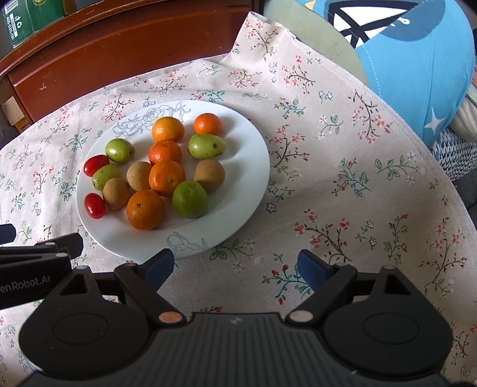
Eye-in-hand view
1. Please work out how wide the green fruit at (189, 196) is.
Somewhere near 2.9 cm.
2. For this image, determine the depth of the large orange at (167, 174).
The large orange at (167, 174) sits about 18.2 cm away.
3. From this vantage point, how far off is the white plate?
Estimated at 21.6 cm.
